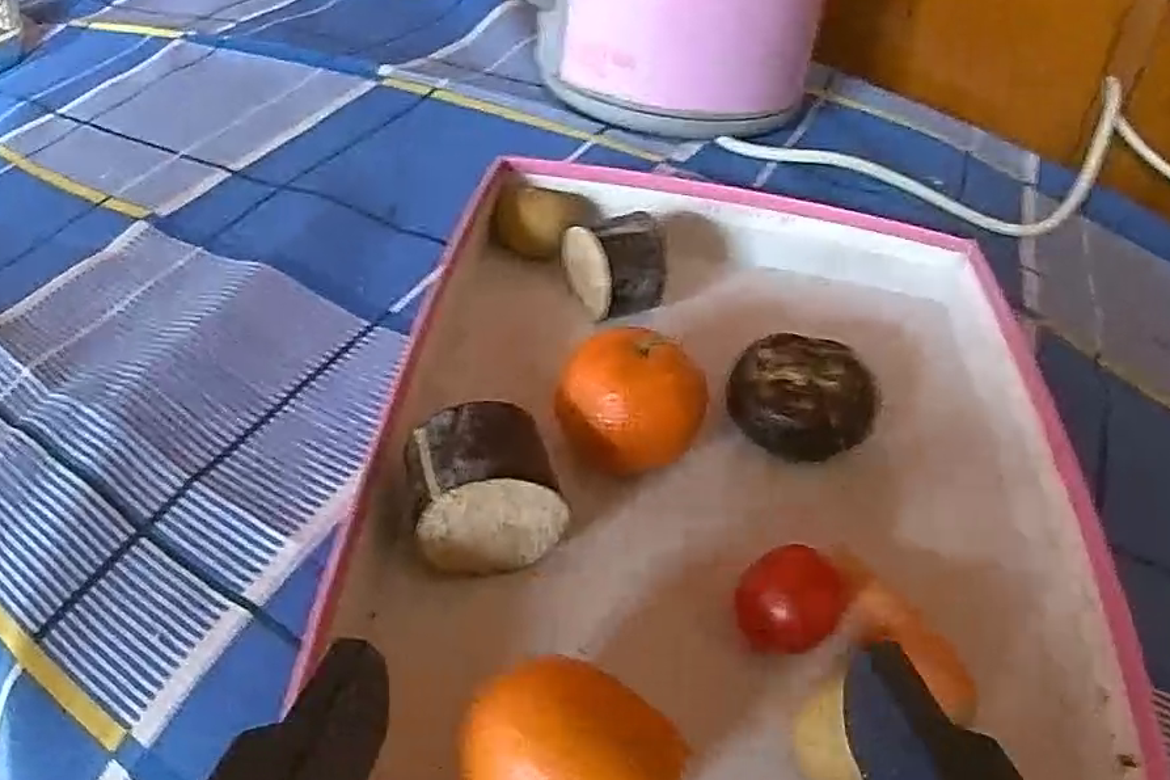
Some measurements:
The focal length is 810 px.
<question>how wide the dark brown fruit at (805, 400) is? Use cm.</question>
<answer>4.4</answer>
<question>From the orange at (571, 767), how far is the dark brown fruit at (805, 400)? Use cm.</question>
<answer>13.0</answer>
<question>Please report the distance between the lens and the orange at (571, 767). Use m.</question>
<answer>0.122</answer>
